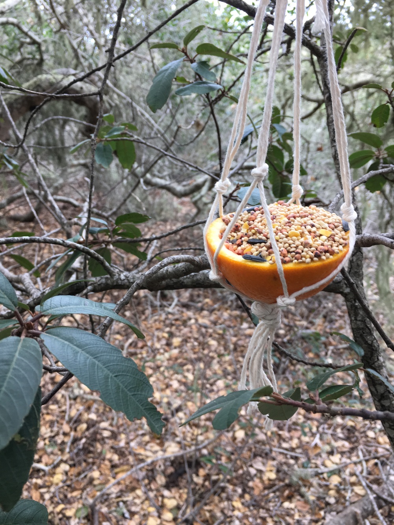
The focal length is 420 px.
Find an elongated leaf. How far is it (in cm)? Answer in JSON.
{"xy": [105, 373], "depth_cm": 21.4}
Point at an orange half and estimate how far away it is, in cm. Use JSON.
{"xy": [267, 273], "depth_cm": 23.2}
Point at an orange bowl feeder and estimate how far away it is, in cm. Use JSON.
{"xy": [296, 244], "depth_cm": 24.3}
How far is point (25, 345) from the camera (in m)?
0.205
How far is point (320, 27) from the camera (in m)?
0.234
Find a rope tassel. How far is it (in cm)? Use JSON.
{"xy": [261, 347], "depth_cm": 26.9}
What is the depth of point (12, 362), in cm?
19.4
